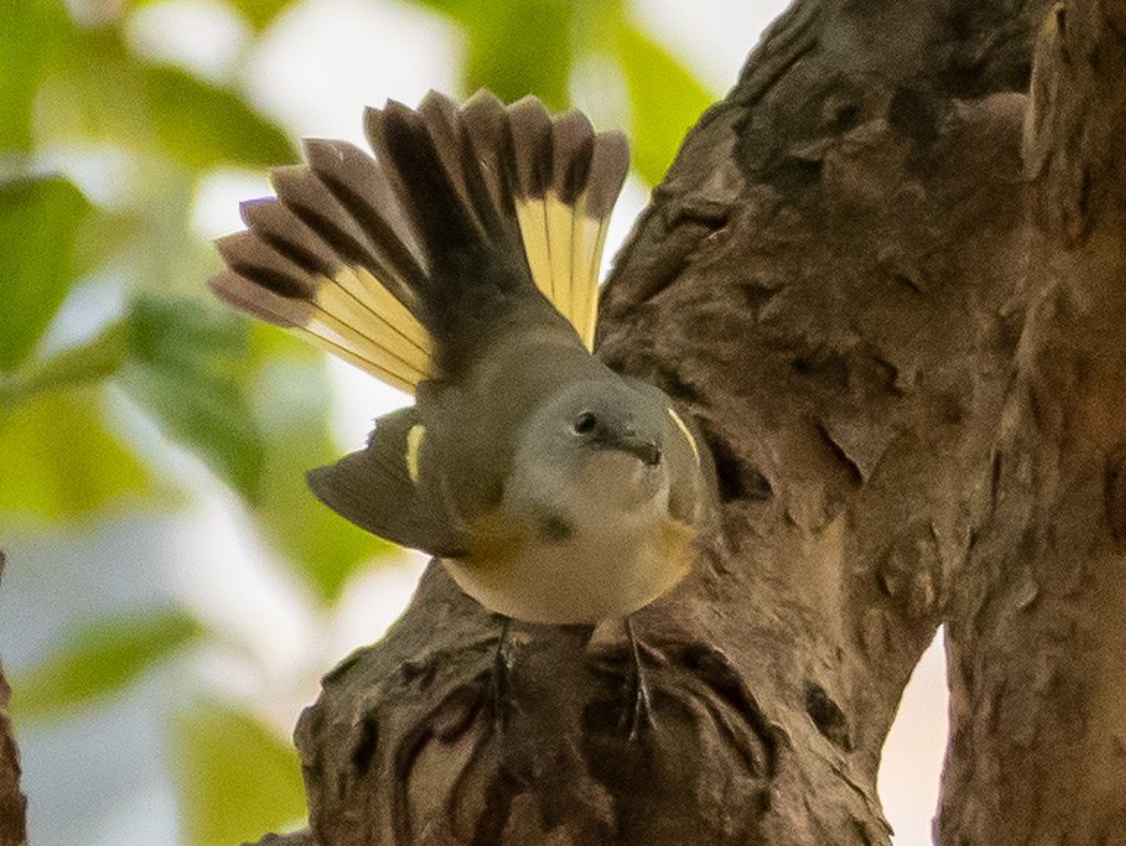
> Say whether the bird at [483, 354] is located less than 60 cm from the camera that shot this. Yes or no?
yes
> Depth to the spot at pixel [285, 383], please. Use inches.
Close to 17.1 in.
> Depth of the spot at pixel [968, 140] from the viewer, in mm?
About 366 mm.
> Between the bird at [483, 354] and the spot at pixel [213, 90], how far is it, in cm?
Around 9.9 cm, point to point.
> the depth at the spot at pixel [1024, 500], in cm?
I'd estimate 29.4 cm.
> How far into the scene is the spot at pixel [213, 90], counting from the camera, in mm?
Roughly 425 mm from the viewpoint.
